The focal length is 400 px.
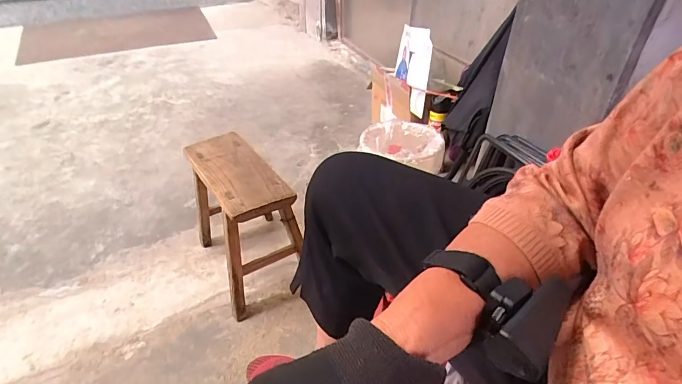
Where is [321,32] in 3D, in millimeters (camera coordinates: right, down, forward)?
(-101, -819, 2034)

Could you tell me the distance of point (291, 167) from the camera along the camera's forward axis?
1404 millimetres

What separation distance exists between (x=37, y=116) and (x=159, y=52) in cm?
69.0

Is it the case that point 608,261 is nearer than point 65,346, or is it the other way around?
point 608,261

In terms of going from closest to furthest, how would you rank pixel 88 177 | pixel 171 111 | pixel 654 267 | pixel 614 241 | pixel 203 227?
1. pixel 654 267
2. pixel 614 241
3. pixel 203 227
4. pixel 88 177
5. pixel 171 111

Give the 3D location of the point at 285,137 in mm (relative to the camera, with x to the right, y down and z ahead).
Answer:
(-209, -207, 1501)

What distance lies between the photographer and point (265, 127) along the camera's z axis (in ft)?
5.223

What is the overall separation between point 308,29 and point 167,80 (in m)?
0.783

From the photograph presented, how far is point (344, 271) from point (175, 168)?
106.4cm

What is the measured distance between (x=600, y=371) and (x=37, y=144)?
186.8 centimetres

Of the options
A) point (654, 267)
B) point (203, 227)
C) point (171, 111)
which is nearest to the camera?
point (654, 267)

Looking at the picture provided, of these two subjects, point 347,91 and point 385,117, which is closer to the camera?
point 385,117

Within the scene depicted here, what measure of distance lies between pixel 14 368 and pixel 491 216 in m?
0.998

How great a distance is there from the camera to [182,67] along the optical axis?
2.023m

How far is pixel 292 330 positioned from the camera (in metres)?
0.894

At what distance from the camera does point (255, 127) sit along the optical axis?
62.94 inches

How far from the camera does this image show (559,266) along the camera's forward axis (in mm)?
302

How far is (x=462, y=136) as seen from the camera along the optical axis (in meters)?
1.049

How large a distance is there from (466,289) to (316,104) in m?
1.496

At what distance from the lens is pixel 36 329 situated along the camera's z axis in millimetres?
898

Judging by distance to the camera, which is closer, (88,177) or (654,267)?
(654,267)

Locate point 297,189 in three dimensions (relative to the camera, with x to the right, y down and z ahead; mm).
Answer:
(-142, -9, 1300)

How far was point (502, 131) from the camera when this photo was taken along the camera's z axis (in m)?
0.898
